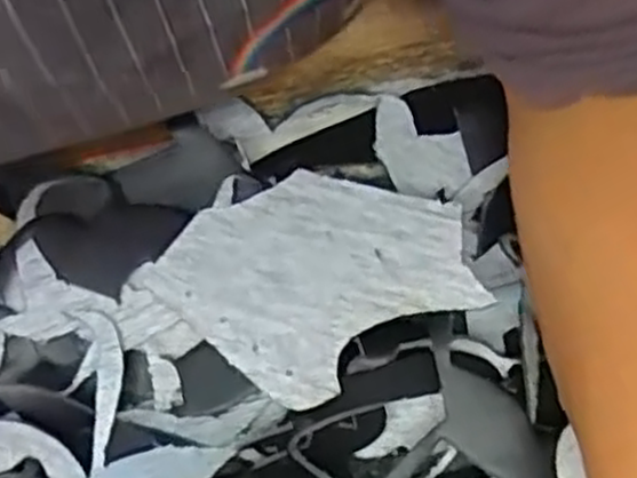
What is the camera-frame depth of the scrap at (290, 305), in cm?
36.7
